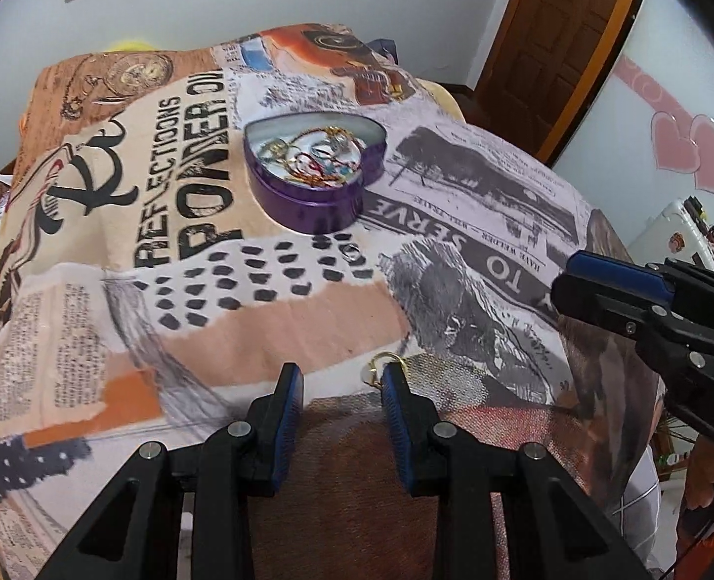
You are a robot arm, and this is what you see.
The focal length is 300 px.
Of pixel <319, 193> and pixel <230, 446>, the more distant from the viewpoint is pixel <319, 193>.
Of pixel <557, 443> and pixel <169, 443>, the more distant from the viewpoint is pixel <557, 443>.
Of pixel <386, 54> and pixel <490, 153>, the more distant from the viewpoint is pixel <386, 54>.
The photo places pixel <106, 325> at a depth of 10.6 centimetres.
